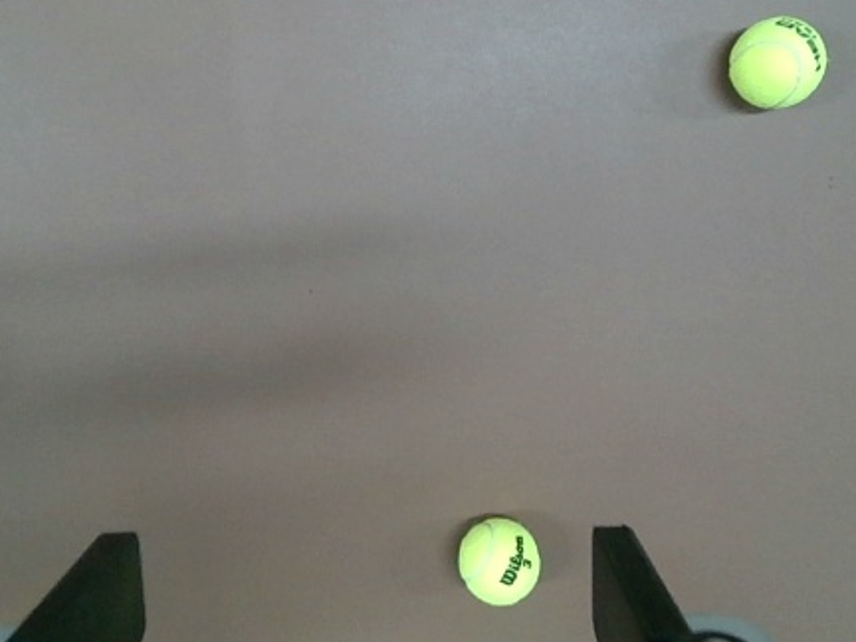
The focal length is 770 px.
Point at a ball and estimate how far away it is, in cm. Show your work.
Location: (777, 54)
Edge pixels: (778, 16), (778, 107)
Size in pixels = 107 - 16 = 91 px
Real size ≈ 6.5 cm
Distance from the camera = focal length * real size / size in pixels = 770 * 6.5 / 91 = 55.0 cm
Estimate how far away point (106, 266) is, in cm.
62.7
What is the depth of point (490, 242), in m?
0.626
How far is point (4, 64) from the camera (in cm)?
59.6
